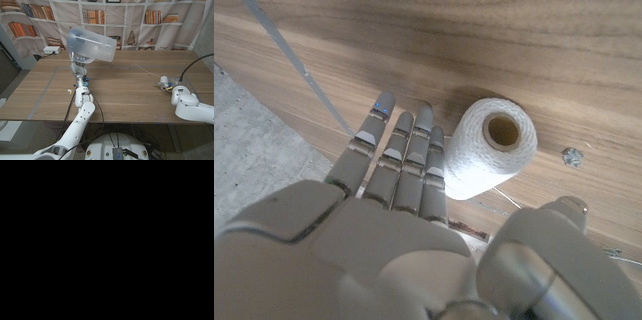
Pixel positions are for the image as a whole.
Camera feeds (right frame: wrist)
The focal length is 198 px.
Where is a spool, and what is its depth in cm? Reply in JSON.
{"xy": [490, 147], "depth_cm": 11.6}
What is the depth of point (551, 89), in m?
0.111
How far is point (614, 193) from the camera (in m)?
0.169
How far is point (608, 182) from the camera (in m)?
0.160
